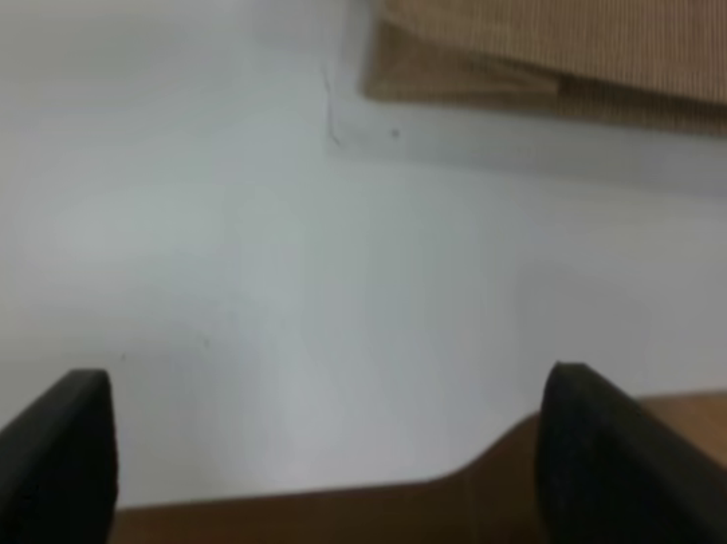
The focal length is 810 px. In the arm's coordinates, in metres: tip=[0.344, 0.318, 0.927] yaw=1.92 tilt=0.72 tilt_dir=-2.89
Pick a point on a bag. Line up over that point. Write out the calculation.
Bag: at (539, 10)
Where the gripper would land: (270, 466)
Offset right in the picture ≈ 0.103 m
Offset up in the picture ≈ 0.169 m
Picture right, in the arm's axes = (cos(yaw), sin(yaw)) = (cos(1.92), sin(1.92)) = (-0.342, 0.940)
Picture up, in the arm's axes = (-sin(yaw), cos(yaw)) = (-0.940, -0.342)
Move = offset right * picture right + offset up * picture up = 0.103 * (-0.342, 0.940) + 0.169 * (-0.940, -0.342) = (-0.194, 0.039) m
Target = tip + move = (0.344, 0.318) + (-0.194, 0.039) = (0.150, 0.357) m
Length of the move = sqrt((-0.194)^2 + 0.039^2) = 0.198 m
Lined up before the move (within 0.02 m)? 0.198 >= 0.02, so no
